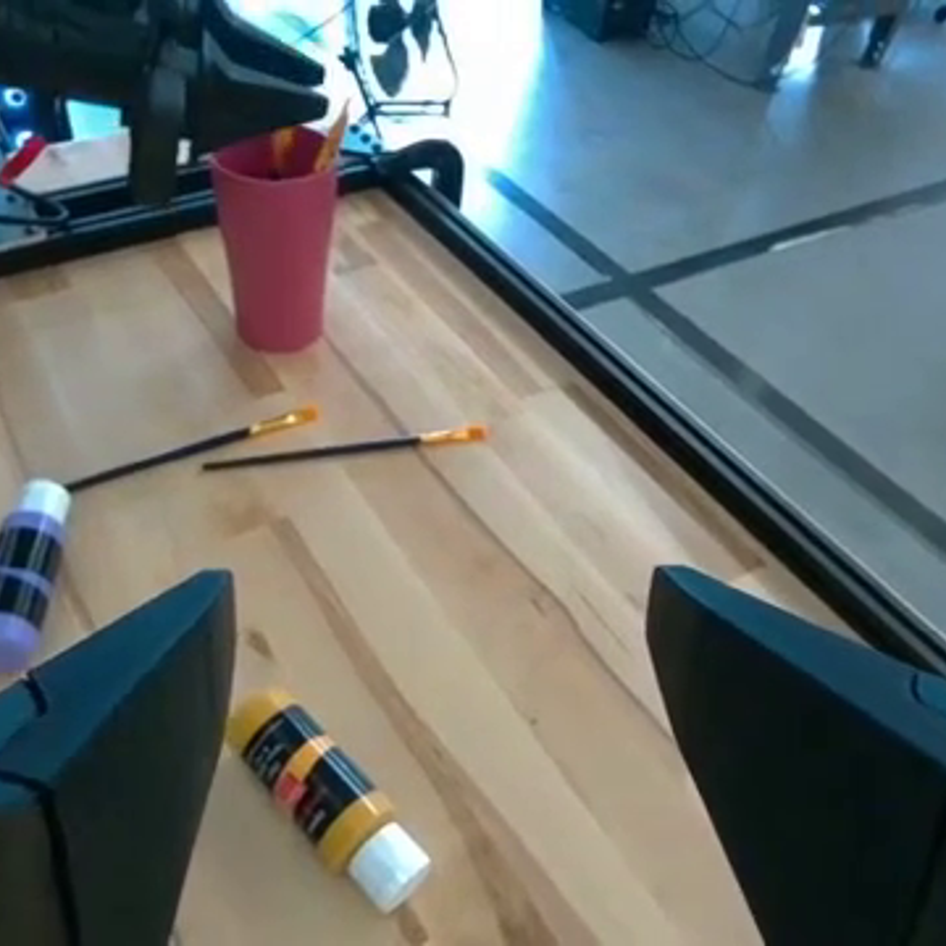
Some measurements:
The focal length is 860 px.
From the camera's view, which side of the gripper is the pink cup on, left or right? left
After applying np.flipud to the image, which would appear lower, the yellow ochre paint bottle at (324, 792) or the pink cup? the pink cup
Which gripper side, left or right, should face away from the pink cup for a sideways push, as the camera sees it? right
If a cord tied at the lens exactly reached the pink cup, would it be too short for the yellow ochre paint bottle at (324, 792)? no
